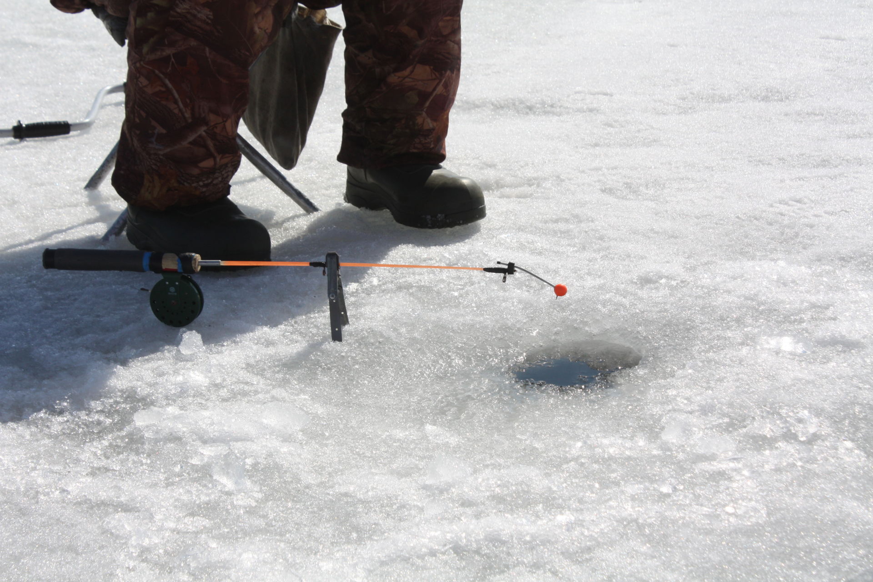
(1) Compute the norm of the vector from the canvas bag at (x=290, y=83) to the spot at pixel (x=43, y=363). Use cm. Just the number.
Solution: 72
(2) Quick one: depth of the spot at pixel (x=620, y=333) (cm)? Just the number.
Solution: 164
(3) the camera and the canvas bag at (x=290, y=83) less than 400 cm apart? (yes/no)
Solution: Yes.
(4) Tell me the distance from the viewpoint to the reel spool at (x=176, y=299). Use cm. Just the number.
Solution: 165
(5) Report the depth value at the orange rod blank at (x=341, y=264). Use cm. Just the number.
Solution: 167
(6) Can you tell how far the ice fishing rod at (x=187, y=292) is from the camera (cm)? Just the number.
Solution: 164
